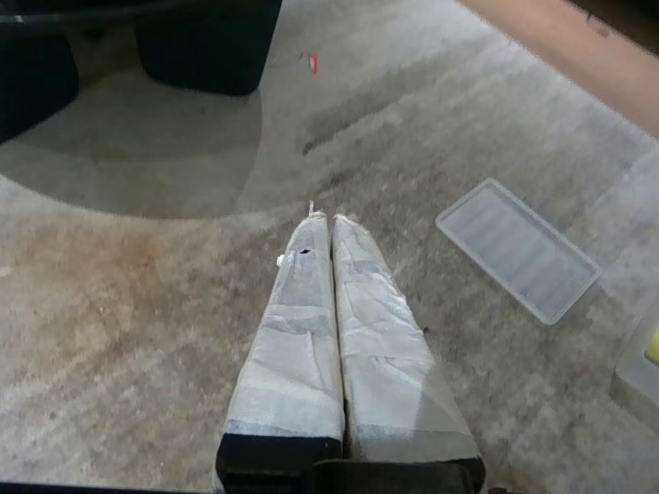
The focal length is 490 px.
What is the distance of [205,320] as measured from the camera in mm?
723

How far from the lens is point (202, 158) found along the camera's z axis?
35.02 inches

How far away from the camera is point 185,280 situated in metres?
0.752

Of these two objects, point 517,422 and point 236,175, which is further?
point 236,175

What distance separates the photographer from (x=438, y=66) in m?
1.167

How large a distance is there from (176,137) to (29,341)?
450 mm

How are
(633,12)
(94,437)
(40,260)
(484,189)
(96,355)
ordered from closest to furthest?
1. (94,437)
2. (96,355)
3. (40,260)
4. (484,189)
5. (633,12)

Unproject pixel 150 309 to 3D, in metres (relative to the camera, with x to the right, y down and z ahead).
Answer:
(-0.276, 0.097, 0.714)

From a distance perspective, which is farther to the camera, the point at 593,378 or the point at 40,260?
the point at 593,378

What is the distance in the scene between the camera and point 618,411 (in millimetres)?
782

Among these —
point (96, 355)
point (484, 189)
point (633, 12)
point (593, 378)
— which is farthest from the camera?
point (633, 12)

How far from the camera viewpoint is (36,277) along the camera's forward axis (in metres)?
0.705

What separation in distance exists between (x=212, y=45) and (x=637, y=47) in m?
1.154

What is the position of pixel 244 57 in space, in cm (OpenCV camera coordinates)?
(-16.4, -35.9, 90.7)

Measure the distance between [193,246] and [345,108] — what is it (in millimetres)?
463

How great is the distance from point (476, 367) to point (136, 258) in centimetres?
56.7

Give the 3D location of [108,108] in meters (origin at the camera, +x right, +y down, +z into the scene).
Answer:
(-0.437, -0.274, 0.913)

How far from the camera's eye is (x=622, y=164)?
1.096m

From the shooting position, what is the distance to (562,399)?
772 mm

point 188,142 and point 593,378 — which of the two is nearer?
point 593,378

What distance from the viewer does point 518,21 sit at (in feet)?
4.408

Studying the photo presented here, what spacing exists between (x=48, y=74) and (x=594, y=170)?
3.565 ft

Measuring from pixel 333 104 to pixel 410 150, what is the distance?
192 mm
